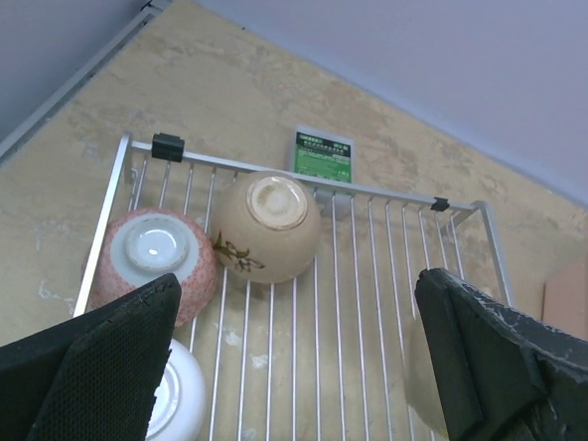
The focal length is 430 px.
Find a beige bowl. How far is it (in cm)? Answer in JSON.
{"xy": [264, 220], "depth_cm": 38.8}
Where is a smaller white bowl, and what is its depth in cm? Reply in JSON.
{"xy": [177, 418], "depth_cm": 29.8}
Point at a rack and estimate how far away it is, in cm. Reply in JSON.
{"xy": [294, 344], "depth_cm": 44.7}
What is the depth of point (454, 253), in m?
0.59
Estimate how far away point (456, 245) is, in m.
0.60
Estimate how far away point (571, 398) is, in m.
0.06
